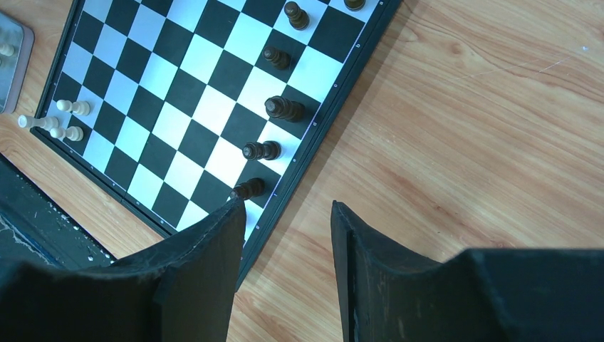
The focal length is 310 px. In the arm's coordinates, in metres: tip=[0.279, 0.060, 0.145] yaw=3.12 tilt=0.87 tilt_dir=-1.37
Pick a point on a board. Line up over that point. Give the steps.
Board: at (179, 92)
Going straight down, the gripper lands at: (332, 184)
Error right in the image ≈ -0.146 m
Error up in the image ≈ 0.089 m
Image right, in the arm's axes = (cos(yaw), sin(yaw)) = (cos(3.12), sin(3.12)) = (-1.000, 0.022)
Image up, in the arm's axes = (-sin(yaw), cos(yaw)) = (-0.022, -1.000)
Move = error right · image right + error up · image up = -0.146 · (-1.000, 0.022) + 0.089 · (-0.022, -1.000) = (0.144, -0.092) m
New position = tip + move = (0.279, 0.060) + (0.144, -0.092) = (0.423, -0.032) m
Distance to move = √(0.144² + (-0.092)²) = 0.171 m
Lined up before moving (within 0.02 m)? 0.171 ≥ 0.02, so no
